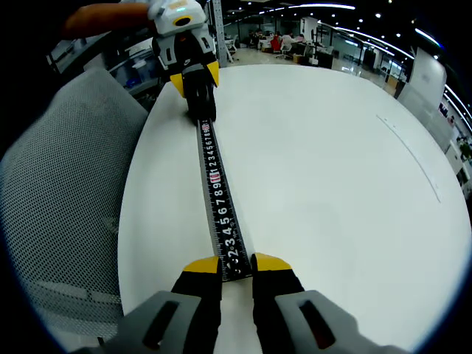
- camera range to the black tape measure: 12 cm
